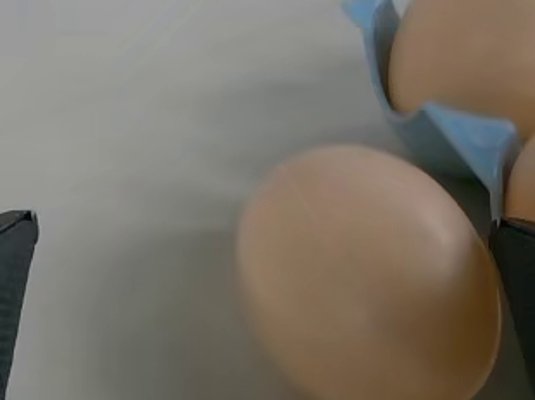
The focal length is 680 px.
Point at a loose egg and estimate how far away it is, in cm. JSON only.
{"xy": [368, 285], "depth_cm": 9.4}
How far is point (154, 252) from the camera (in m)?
0.14
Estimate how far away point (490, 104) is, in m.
0.12
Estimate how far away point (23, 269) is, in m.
0.10
